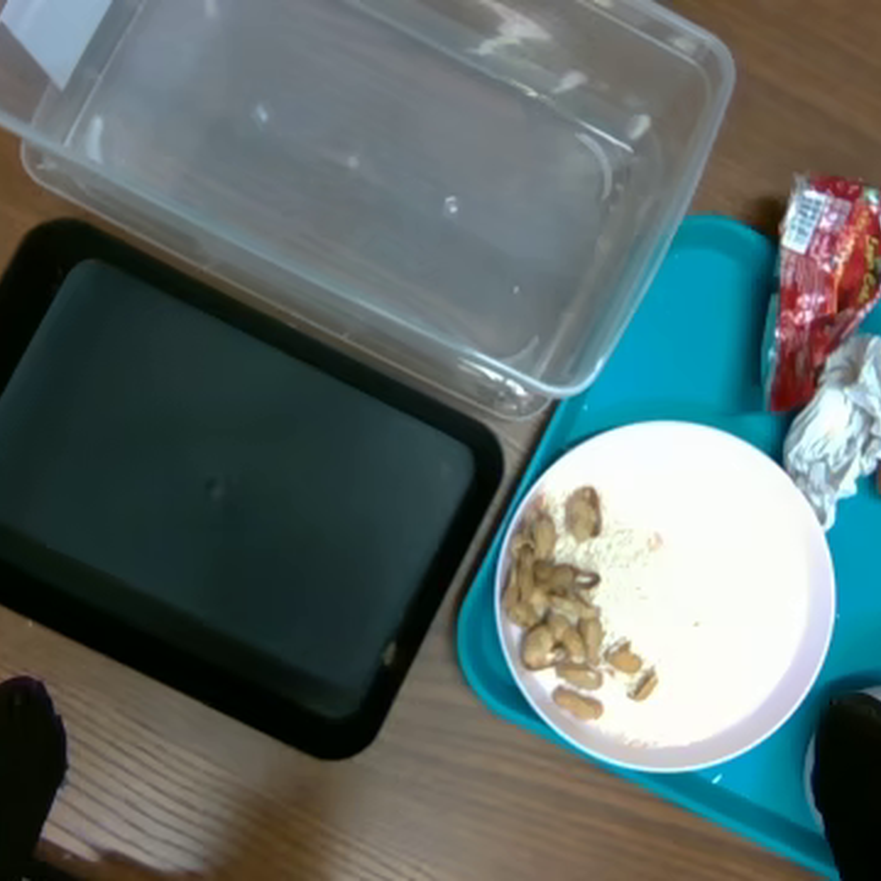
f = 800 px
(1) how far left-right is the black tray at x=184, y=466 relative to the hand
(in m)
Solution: left by 0.138
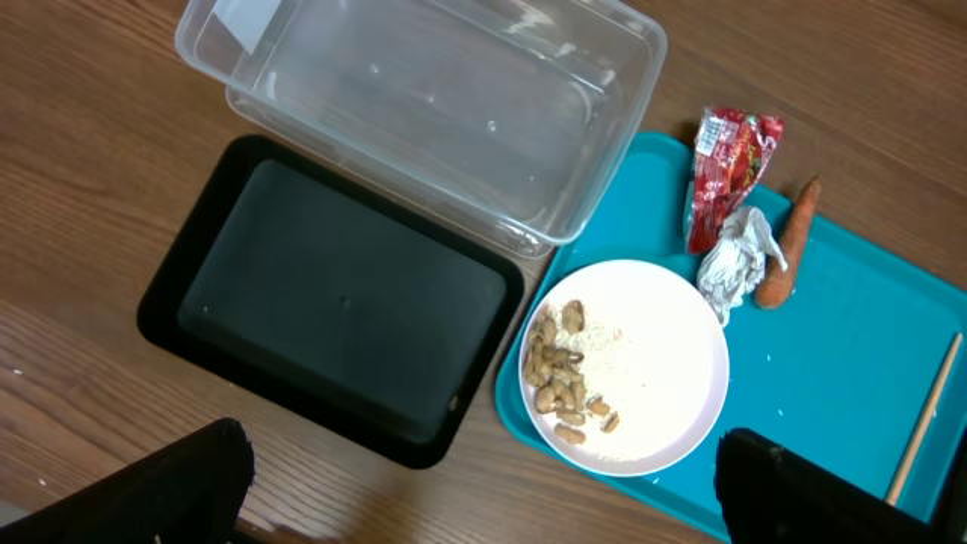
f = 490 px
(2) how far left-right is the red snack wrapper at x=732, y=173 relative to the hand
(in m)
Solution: right by 0.216
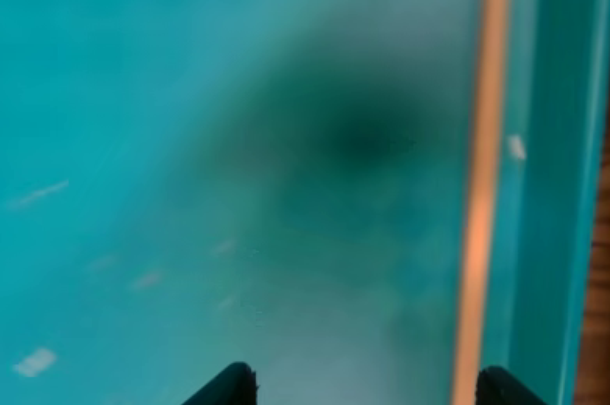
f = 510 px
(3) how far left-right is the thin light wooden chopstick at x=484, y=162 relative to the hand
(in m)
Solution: right by 0.033
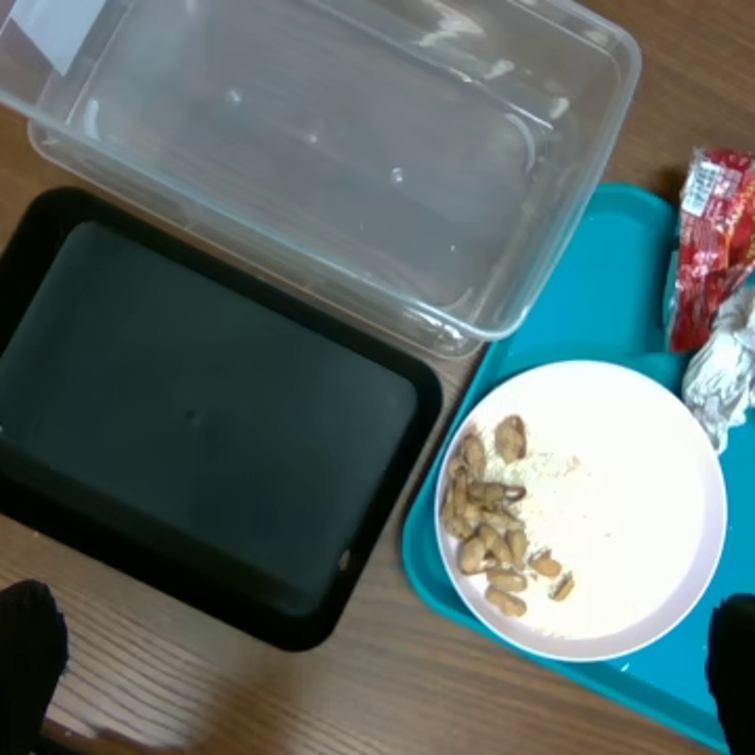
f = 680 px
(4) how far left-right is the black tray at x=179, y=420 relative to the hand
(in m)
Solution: left by 0.131
